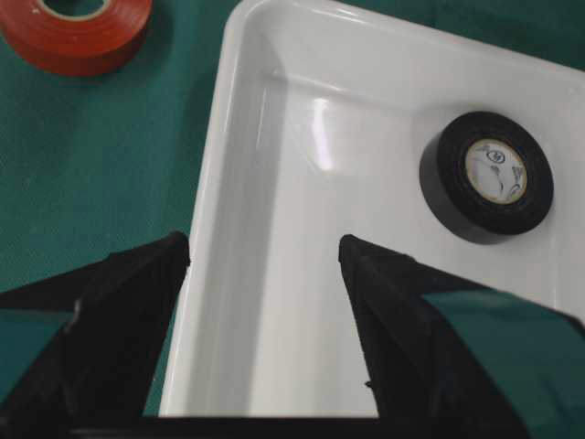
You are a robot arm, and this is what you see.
(1) I'd like to know how much farther the surface at (x=342, y=123) is than the surface at (x=123, y=294) from where the camera is.
Solution: 215 mm
(2) Under 100 mm from the camera, the surface at (x=132, y=219)?
Solution: no
(3) I wonder if the surface at (x=448, y=235) is further away from the camera than the surface at (x=93, y=281).
Solution: yes
(4) What's the 3D distance the surface at (x=244, y=109) to the surface at (x=538, y=180)?
Solution: 163 mm
(5) Estimate how far from the lens the surface at (x=538, y=180) is.
Solution: 320 mm
(6) Find the real distance, not the image one, between the surface at (x=93, y=281) and the surface at (x=448, y=235).
Solution: 240 mm
(7) For this image, determine the depth of the surface at (x=244, y=109).
Solution: 286 mm
(8) Judging from the image, how far is the surface at (x=132, y=219) from the surface at (x=342, y=123)?
Solution: 122 mm
